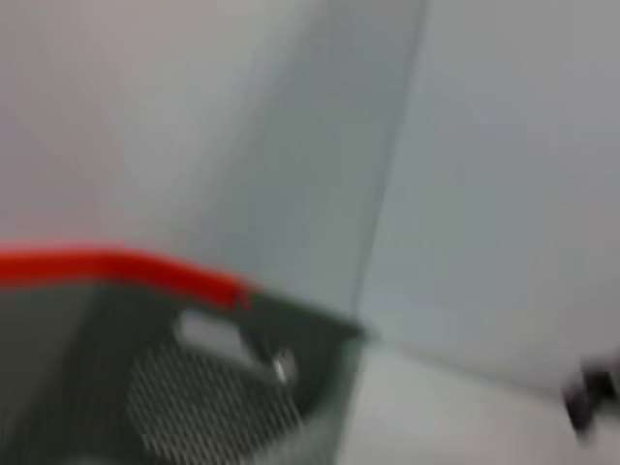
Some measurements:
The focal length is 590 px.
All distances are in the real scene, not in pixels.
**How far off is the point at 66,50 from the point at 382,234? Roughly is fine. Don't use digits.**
Sixty-five centimetres.

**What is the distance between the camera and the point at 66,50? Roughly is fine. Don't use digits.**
Forty-two centimetres.

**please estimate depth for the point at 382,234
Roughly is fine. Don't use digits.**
Ninety-nine centimetres.

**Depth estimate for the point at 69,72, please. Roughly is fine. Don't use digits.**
Forty-three centimetres.

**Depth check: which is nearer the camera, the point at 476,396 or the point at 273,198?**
The point at 273,198.

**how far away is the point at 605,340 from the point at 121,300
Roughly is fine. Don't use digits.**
Sixty-nine centimetres.

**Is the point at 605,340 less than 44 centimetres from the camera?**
No.

